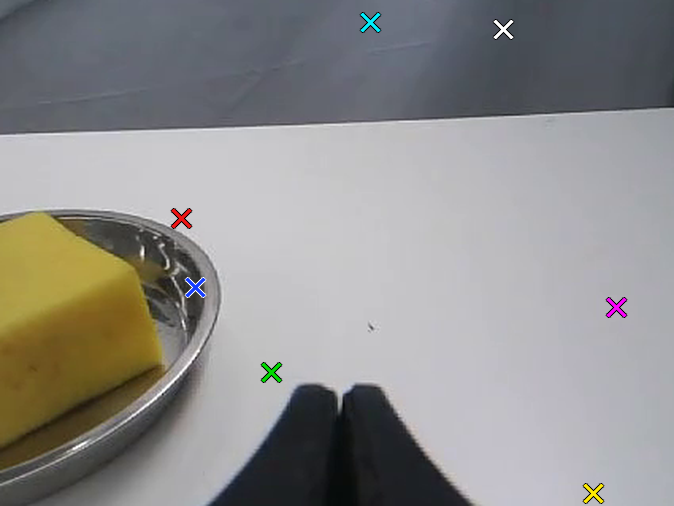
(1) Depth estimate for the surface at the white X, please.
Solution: 111.4 centimeters.
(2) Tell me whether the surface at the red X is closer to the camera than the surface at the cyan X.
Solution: Yes.
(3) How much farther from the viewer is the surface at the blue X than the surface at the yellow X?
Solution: 8.8 centimeters.
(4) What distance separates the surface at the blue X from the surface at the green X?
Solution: 6.2 centimeters.
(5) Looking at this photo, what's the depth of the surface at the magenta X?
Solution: 44.0 centimeters.
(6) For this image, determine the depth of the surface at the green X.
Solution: 40.7 centimeters.
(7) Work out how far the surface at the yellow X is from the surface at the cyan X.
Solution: 89.1 centimeters.
